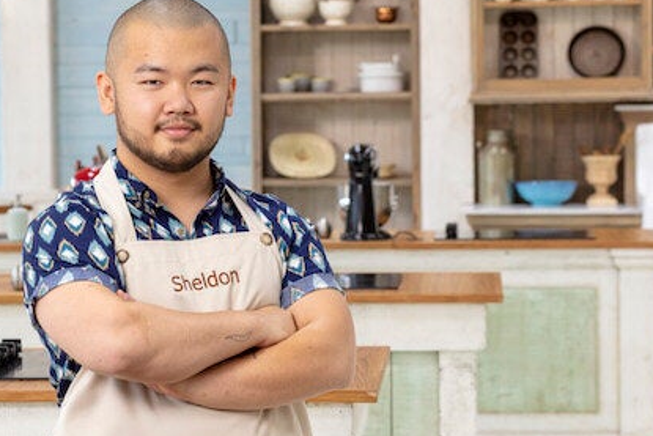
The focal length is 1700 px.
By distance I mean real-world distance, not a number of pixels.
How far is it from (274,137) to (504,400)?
2.79 metres

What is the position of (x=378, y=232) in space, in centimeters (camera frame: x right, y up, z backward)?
(18, -5, -596)

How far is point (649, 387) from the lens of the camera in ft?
19.3

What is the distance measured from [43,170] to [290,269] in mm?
7063

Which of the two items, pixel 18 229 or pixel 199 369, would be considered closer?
pixel 199 369

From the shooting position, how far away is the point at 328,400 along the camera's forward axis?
10.2 ft

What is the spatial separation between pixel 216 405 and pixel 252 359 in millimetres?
71

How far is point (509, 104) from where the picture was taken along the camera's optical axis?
321 inches

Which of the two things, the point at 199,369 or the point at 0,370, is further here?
the point at 0,370

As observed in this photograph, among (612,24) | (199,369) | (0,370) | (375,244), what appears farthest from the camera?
(612,24)

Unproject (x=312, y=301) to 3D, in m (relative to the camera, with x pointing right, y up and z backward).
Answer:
(-0.02, -0.11, -2.17)

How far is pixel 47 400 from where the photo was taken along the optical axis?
3.03m

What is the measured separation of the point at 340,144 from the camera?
27.6 ft

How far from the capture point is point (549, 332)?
5922 millimetres

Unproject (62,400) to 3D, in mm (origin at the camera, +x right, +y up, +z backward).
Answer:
(-337, -233, -2161)

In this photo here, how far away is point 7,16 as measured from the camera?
908cm

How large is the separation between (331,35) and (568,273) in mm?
2788

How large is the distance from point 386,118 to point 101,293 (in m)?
6.44

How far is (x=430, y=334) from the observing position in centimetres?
473

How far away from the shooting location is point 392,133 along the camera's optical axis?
8415 millimetres

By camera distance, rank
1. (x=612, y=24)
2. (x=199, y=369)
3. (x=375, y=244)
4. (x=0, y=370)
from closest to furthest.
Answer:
(x=199, y=369), (x=0, y=370), (x=375, y=244), (x=612, y=24)

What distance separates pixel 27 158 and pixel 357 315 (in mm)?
4802

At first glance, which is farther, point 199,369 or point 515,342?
point 515,342
